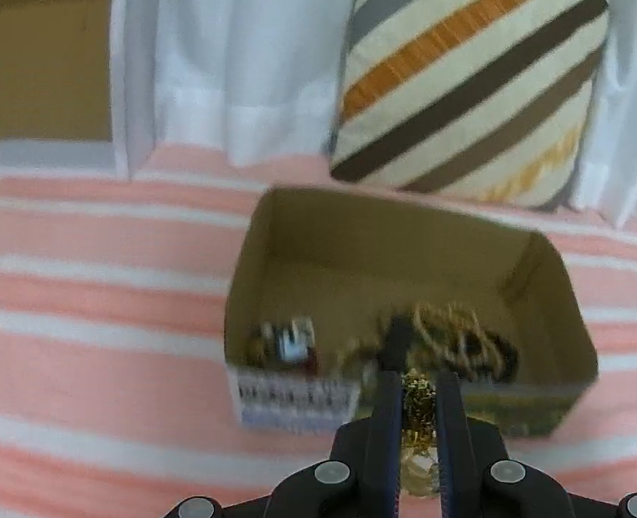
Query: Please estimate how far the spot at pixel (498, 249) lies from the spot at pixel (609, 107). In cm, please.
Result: about 37.2cm
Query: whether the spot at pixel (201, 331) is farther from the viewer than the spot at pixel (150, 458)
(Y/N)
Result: Y
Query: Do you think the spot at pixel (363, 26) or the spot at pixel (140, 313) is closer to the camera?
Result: the spot at pixel (140, 313)
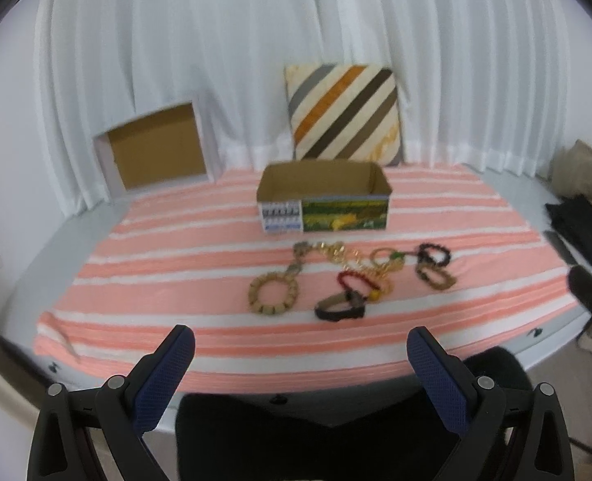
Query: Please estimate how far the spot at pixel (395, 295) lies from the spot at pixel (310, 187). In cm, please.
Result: about 39.7cm
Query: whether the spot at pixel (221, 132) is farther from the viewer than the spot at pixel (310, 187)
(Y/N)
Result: Y
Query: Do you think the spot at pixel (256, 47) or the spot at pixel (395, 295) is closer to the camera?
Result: the spot at pixel (395, 295)
